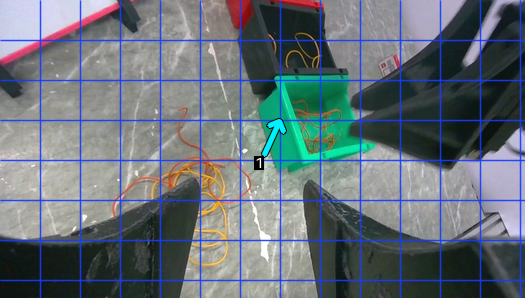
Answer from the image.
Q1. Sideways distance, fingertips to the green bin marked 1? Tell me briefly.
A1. Something like 3 cm to the right.

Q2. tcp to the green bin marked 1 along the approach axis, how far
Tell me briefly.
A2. 18 cm along the approach axis.

